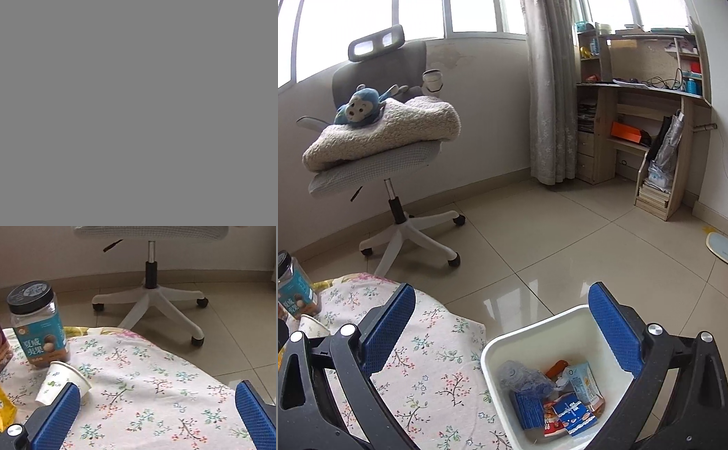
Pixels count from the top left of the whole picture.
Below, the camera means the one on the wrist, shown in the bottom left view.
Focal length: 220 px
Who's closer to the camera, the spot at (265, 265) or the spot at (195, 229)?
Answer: the spot at (195, 229)
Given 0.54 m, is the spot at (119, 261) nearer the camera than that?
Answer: no
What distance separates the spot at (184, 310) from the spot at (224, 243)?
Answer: about 0.571 m
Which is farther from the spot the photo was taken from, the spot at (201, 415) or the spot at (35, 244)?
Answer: the spot at (35, 244)
